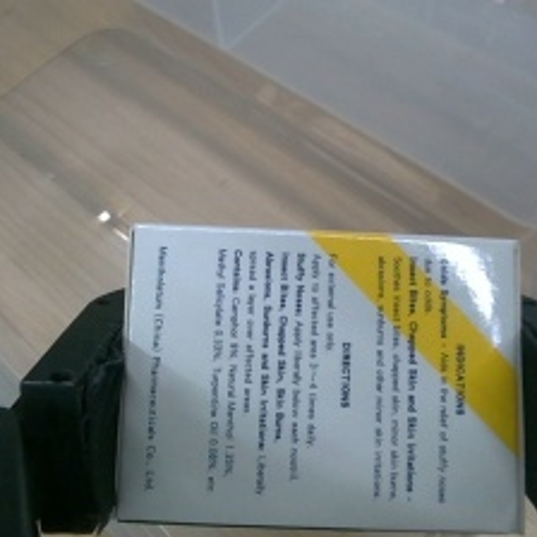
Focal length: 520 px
Can you estimate how wide the small white box located at x=322, y=396 actually is (cm)?
6.0 cm
depth from camera for the small white box located at x=322, y=396
[cm]
7.8 cm
